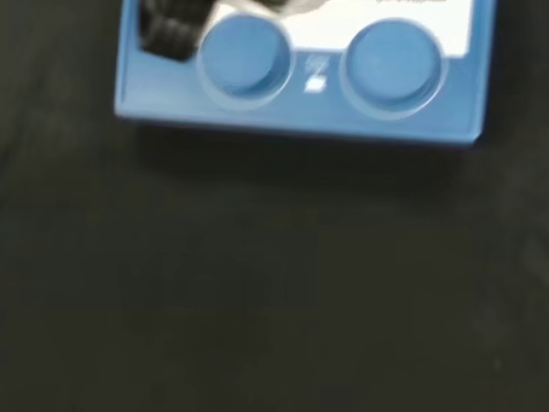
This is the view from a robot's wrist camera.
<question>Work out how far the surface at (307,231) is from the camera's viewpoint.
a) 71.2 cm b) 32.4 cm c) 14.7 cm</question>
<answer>b) 32.4 cm</answer>
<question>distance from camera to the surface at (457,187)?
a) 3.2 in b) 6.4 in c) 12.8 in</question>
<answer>c) 12.8 in</answer>
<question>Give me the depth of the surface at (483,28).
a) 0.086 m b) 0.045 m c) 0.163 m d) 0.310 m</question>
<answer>d) 0.310 m</answer>
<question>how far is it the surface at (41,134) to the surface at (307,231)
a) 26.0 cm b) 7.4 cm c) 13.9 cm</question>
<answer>c) 13.9 cm</answer>
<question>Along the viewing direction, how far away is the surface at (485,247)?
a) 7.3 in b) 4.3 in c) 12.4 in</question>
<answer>c) 12.4 in</answer>
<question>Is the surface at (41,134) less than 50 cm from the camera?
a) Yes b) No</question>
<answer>a) Yes</answer>
